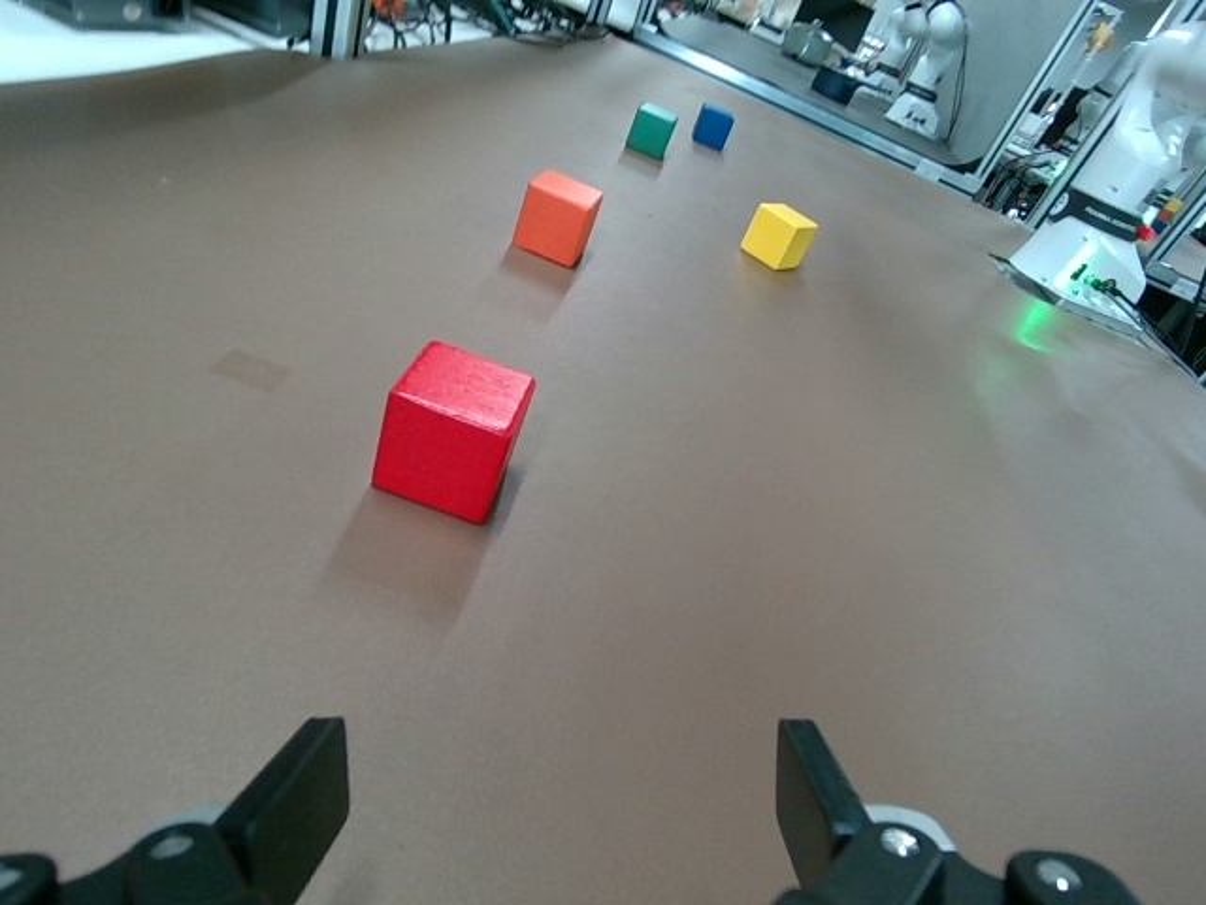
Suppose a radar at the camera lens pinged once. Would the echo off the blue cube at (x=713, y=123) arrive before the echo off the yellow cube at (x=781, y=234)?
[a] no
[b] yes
a
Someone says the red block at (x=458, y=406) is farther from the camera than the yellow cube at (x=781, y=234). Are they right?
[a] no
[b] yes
a
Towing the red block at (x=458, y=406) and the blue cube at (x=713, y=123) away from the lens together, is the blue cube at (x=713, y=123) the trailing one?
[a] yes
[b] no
b
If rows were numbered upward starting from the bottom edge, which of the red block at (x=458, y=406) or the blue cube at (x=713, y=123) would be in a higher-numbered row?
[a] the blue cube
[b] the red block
a
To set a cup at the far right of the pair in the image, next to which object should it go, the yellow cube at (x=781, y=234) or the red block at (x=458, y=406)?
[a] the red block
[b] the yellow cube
b
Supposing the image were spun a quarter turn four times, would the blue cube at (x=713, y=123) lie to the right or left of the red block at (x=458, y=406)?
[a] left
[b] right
b
